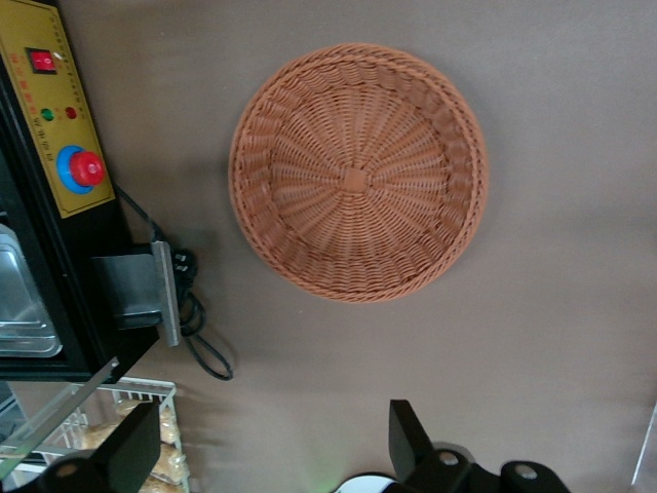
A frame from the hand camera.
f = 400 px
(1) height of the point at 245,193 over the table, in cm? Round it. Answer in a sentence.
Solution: It's 5 cm up.
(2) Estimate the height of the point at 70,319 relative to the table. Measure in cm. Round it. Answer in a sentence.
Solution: It's 15 cm up.
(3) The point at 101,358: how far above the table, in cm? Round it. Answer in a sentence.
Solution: It's 14 cm up.
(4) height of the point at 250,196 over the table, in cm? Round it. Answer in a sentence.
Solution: Its height is 4 cm.
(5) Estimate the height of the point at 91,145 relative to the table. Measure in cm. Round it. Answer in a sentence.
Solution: It's 3 cm up.
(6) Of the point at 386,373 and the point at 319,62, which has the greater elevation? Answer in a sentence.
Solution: The point at 319,62 is higher.
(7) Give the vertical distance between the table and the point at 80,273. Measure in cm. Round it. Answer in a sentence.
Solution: It's 12 cm up.
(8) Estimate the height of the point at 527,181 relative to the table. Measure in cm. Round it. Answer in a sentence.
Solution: It's 0 cm up.
